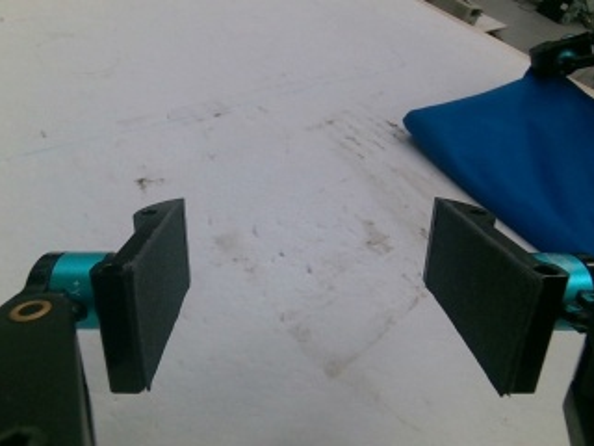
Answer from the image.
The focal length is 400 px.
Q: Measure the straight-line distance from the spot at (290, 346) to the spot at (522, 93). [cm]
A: 29.9
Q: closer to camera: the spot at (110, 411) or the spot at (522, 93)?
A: spot at (110, 411)
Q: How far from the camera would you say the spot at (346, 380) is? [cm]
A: 14.8
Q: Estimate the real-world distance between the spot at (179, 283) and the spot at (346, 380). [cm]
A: 7.9
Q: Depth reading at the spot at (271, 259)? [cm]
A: 17.7
